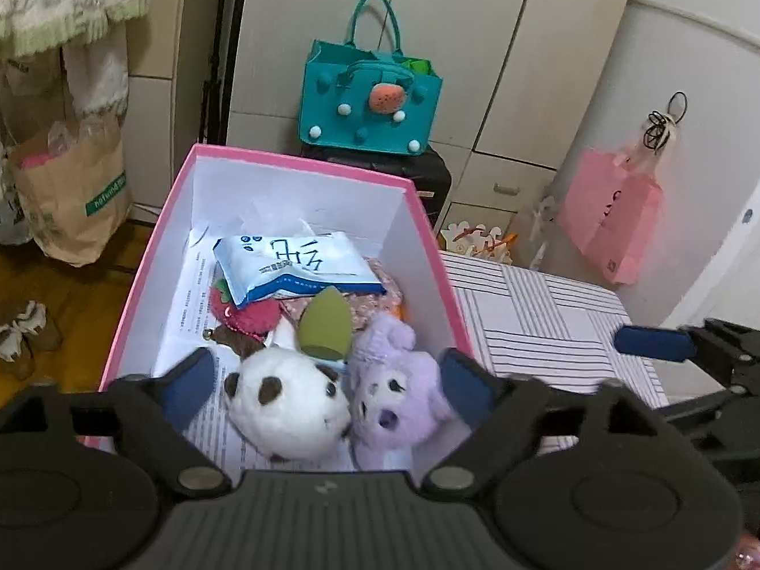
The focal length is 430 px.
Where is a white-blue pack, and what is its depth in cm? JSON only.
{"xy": [259, 266], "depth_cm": 31.6}
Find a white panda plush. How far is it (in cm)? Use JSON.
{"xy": [284, 401], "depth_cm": 24.2}
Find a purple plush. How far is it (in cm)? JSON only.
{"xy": [399, 403], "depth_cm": 25.6}
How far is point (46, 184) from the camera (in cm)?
84.4
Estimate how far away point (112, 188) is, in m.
1.03
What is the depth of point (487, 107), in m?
1.10
